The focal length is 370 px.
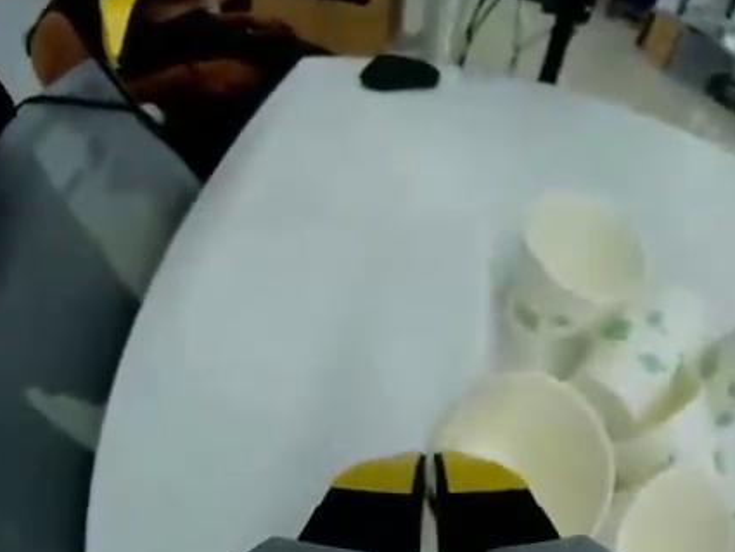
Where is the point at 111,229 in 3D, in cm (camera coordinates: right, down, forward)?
(-20.7, -3.9, 24.1)

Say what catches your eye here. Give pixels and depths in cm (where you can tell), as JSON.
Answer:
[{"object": "clear plastic bag", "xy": [18, 269]}, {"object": "round white table", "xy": [303, 286], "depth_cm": 24.5}]

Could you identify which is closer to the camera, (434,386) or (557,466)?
(557,466)

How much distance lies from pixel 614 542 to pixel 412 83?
1.515ft

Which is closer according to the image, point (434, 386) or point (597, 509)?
point (597, 509)

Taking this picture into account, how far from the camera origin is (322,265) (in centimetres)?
25.4

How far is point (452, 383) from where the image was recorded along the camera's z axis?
203 millimetres

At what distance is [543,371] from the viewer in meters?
0.204

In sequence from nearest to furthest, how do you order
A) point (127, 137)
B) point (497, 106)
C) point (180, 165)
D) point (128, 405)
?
point (128, 405) → point (127, 137) → point (180, 165) → point (497, 106)

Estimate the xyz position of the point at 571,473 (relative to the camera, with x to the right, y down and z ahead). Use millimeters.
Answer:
(70, 70, 102)

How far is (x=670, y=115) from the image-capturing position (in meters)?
2.102

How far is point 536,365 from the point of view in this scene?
0.206 meters

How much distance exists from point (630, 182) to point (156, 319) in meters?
0.463

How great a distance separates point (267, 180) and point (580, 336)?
27.4 centimetres

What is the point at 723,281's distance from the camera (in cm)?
23.9

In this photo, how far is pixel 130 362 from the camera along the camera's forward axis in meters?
0.214

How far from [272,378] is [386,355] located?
0.230ft

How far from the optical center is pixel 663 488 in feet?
0.293
